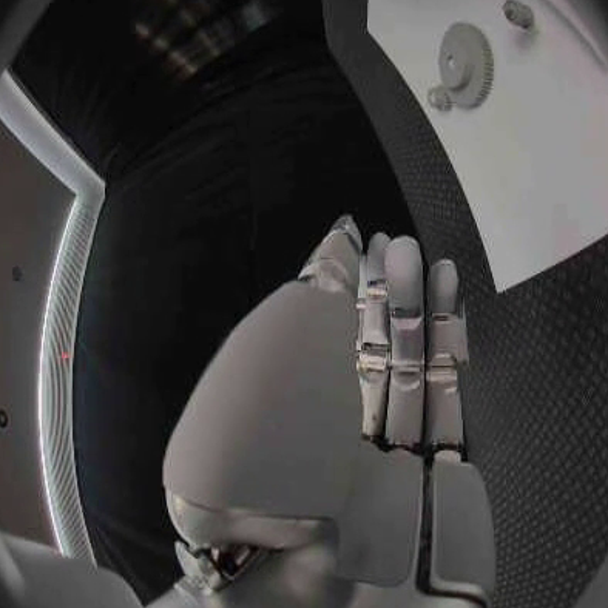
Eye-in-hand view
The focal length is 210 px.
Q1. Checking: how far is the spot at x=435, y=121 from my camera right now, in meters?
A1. 0.164

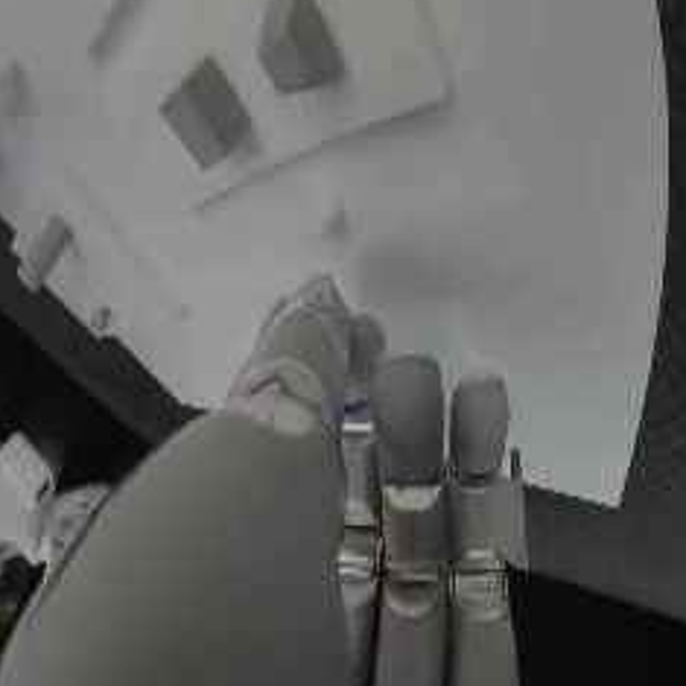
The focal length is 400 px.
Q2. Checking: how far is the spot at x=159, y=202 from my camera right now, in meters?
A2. 0.167

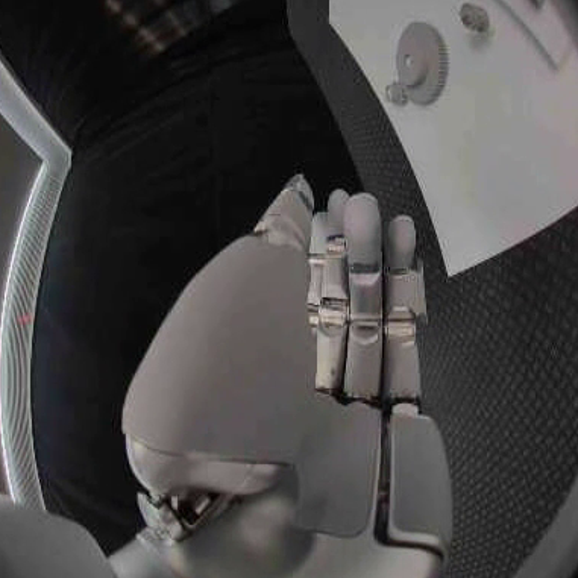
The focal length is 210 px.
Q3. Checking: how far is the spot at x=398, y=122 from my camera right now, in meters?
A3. 0.181

